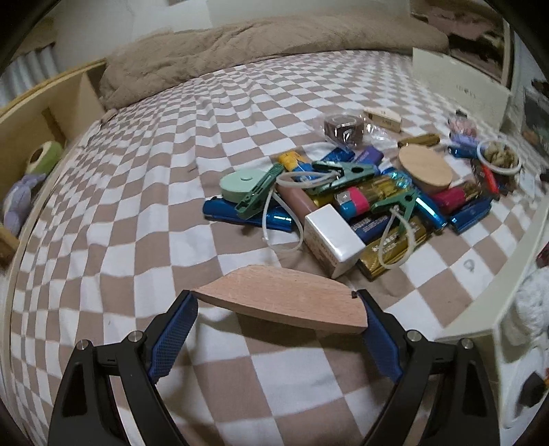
Q: Where in the image can you see the checked bed? (Use 'missing' if it's out of view.)
A: [137, 192]
Q: Are the camera and the spot at [385, 193] separated by more than 10 cm? (Y/N)
A: Y.
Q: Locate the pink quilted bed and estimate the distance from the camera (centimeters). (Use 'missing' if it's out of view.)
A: missing
